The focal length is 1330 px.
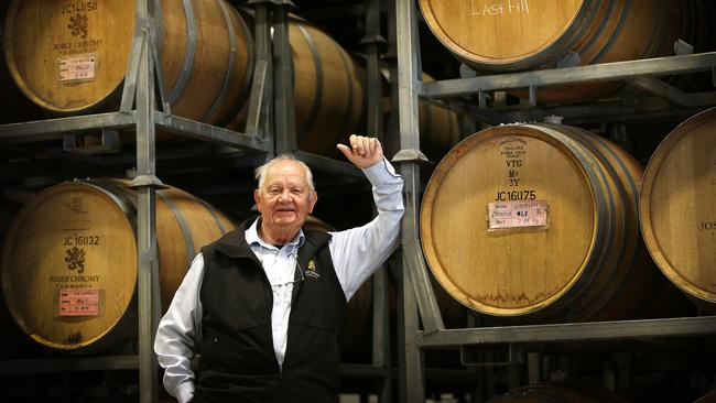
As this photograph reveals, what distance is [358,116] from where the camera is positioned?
9844 millimetres

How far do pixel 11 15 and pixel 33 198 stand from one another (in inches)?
45.2

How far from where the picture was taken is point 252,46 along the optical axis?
28.9 feet

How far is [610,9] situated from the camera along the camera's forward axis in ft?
22.8

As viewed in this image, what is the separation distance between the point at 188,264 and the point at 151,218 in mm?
597

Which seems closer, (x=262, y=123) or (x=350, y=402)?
(x=262, y=123)

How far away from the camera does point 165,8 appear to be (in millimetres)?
7781

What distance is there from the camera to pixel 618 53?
23.2ft

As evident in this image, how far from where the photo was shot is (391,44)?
33.3 feet

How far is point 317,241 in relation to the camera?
698 centimetres

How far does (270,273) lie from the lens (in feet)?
22.3

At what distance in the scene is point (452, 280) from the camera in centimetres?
700

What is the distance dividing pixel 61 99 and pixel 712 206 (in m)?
3.83

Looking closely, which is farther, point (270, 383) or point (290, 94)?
point (290, 94)

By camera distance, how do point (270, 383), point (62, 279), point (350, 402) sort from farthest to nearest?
point (350, 402)
point (62, 279)
point (270, 383)

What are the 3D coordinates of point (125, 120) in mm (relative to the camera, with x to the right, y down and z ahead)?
(-1316, -457, 7484)

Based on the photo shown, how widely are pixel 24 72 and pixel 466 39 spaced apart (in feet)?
9.18

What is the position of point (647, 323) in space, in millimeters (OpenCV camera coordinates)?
(1454, 612, 6664)

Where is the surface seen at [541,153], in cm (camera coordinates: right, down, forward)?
(95, -25, 683)

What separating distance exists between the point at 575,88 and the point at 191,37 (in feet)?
7.58

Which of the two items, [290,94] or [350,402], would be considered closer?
[290,94]

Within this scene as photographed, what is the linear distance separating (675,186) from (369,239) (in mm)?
1610

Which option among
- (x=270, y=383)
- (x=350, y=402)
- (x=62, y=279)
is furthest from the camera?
(x=350, y=402)
